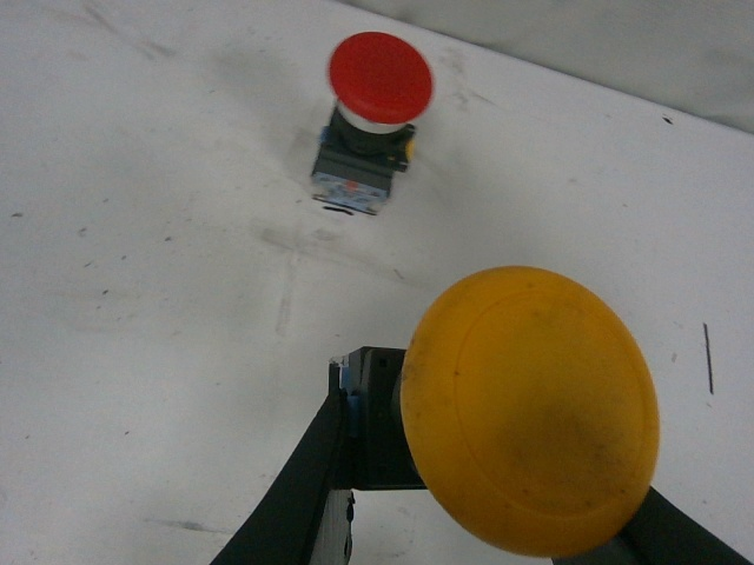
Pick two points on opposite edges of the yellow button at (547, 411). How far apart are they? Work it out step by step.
Real size: about 3.7 cm
Endpoints: (402, 411), (656, 411)
Size in pixels = 656 - 402 = 254 px
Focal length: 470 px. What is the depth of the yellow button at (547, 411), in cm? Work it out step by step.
Depth = focal length * real size / size in pixels = 470 * 3.7 / 254 = 6.8 cm
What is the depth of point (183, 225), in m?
0.209
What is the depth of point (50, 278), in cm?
19.1
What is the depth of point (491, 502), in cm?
6.0
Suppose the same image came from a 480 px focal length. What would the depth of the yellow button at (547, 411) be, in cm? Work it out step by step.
Depth = focal length * real size / size in pixels = 480 * 3.7 / 254 = 7.0 cm
